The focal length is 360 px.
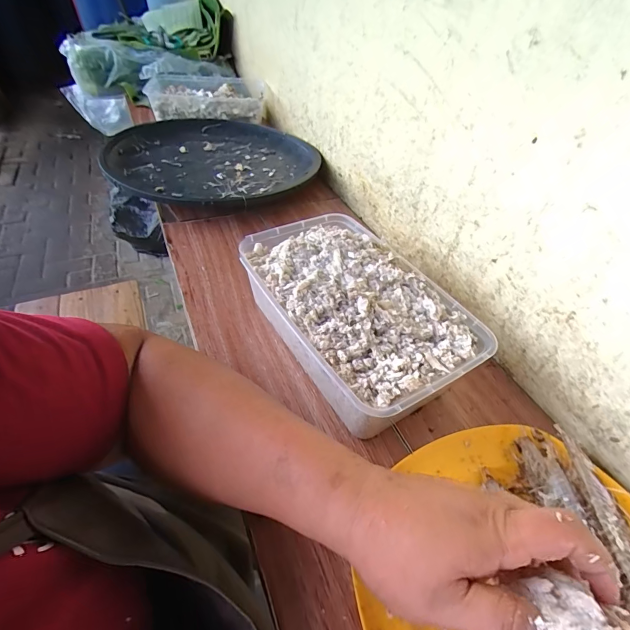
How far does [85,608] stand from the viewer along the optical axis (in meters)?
0.19

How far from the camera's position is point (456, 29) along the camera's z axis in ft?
1.20

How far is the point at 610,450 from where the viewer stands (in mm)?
327

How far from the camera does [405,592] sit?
0.609 feet

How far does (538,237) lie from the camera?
1.117 ft

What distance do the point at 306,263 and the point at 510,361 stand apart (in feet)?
0.83

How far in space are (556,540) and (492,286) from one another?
0.898 feet

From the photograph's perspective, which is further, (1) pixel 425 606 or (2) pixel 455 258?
(2) pixel 455 258

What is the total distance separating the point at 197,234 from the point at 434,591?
19.86 inches

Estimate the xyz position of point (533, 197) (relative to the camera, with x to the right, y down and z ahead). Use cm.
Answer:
(20.0, -10.7, 33.3)

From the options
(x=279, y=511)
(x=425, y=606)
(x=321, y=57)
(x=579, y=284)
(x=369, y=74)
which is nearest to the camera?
(x=425, y=606)

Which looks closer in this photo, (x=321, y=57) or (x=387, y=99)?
(x=387, y=99)

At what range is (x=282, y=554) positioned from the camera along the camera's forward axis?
0.27m

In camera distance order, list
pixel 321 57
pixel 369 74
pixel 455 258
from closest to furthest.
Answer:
pixel 455 258
pixel 369 74
pixel 321 57

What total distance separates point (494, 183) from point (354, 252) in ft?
0.51

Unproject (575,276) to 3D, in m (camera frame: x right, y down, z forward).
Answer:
(0.226, -0.033, 0.316)

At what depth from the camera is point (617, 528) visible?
265 mm

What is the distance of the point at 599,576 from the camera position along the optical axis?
18.4 centimetres

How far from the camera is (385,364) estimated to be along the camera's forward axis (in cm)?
31.0

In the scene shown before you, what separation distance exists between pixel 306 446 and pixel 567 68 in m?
0.35

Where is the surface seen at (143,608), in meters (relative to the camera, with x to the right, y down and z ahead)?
(-0.102, 0.174, 0.217)

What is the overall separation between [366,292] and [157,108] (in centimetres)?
72.8

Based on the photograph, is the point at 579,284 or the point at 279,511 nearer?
the point at 279,511
